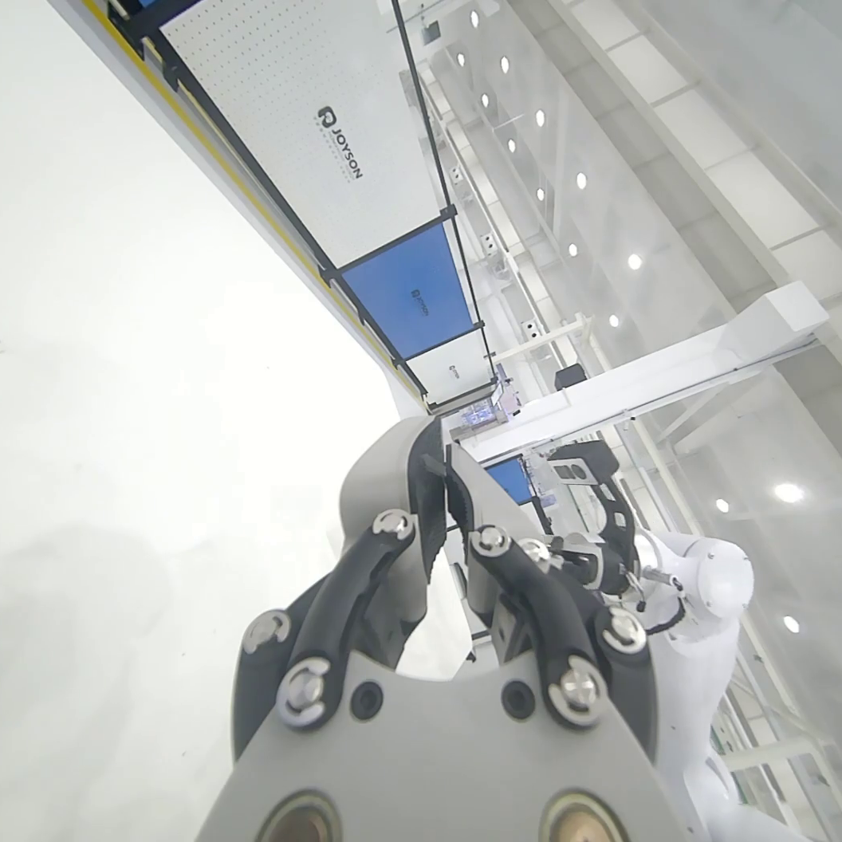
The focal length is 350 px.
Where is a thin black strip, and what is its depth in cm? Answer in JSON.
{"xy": [446, 214], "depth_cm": 186.4}
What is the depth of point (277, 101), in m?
1.364
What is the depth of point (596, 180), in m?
3.930
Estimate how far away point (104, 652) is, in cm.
14.4
